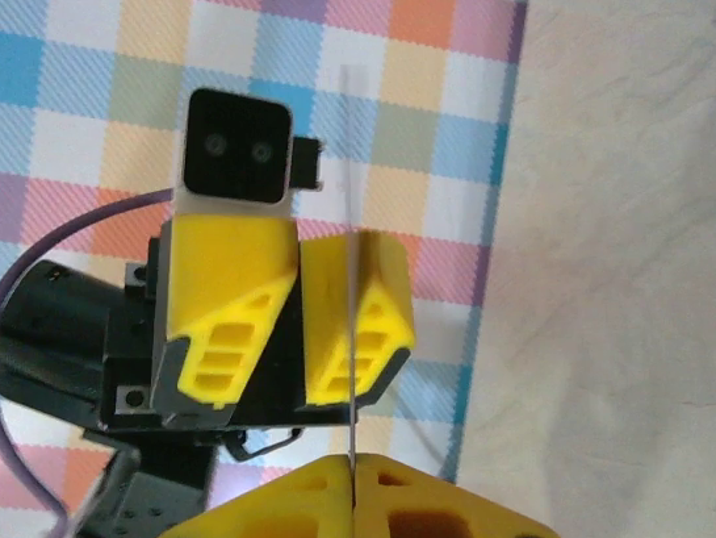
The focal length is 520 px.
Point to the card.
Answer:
(351, 169)

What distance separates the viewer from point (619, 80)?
0.451 metres

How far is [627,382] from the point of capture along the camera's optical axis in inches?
15.09

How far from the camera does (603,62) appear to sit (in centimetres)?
47.8

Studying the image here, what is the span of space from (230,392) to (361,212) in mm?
589

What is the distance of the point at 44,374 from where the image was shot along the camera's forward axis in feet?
0.764

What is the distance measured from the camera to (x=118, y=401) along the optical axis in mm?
169

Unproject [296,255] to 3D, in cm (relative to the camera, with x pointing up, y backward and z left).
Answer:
(0.3, -12.2, 1.5)

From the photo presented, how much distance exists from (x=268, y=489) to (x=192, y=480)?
207mm

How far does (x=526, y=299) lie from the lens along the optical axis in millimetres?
556

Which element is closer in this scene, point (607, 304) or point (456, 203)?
point (607, 304)

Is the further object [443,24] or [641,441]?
[443,24]

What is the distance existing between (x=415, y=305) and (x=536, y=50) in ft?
1.165

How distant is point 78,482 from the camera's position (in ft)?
2.157

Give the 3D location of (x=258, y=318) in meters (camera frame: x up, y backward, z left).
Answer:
(-0.012, -0.124, 0.024)

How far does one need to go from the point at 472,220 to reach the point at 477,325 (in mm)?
152

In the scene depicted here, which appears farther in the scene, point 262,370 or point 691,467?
point 691,467

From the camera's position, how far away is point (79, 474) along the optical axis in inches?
25.87
